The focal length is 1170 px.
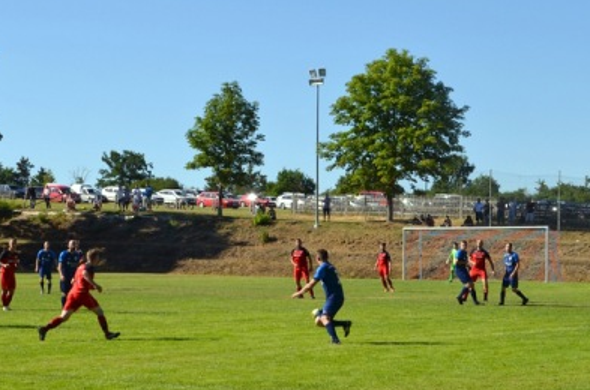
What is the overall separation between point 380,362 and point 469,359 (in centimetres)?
149

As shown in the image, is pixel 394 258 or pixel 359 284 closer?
pixel 359 284

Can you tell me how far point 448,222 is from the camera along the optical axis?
2753 inches

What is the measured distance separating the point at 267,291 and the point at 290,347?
2175 centimetres

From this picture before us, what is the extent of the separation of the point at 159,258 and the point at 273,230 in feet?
25.8

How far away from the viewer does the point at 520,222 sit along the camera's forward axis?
2703 inches

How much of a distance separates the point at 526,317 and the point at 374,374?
12061 mm

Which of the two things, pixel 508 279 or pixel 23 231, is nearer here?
pixel 508 279

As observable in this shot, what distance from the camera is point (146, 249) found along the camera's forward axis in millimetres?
74679

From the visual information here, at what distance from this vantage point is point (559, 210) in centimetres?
6750

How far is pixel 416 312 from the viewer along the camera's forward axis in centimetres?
2930

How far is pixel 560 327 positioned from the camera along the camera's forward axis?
81.1ft

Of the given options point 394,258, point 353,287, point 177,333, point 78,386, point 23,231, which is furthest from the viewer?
point 23,231

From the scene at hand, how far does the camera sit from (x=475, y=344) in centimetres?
2096

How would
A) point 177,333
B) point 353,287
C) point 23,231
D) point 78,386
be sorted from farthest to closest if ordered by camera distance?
point 23,231 → point 353,287 → point 177,333 → point 78,386

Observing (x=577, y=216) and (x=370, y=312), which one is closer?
(x=370, y=312)

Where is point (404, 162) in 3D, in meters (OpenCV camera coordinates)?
(7.39, -2.17, 78.87)

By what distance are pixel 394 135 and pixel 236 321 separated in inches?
2158

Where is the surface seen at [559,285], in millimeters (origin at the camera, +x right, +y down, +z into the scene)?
(11171, 3840, 49263)

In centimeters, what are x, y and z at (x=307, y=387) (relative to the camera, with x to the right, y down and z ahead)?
(16, 254, 1529)

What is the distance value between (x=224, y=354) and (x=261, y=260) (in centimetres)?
5088

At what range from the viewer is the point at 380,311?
98.5 feet

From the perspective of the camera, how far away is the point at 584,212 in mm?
68433
